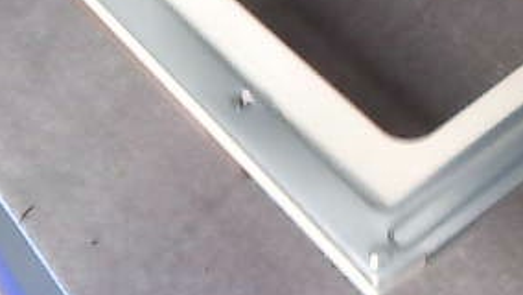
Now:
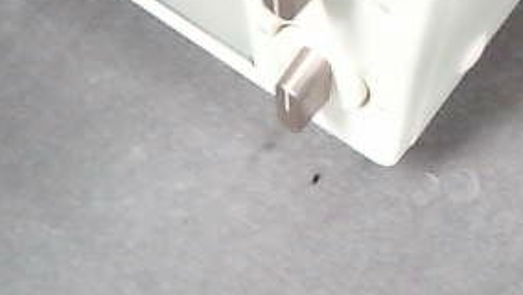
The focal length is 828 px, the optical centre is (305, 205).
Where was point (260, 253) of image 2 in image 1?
out of view
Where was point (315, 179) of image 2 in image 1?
out of view
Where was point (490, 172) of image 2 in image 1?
out of view
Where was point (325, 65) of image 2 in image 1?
out of view
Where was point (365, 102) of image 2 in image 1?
out of view
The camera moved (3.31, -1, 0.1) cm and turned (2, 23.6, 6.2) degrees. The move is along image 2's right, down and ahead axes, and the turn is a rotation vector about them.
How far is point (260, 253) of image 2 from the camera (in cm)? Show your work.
In image 1: out of view, so can't triangulate
Depth by eye ≈ 33.0 cm
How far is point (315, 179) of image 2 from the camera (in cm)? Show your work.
In image 1: out of view, so can't triangulate
Depth by eye ≈ 34.1 cm
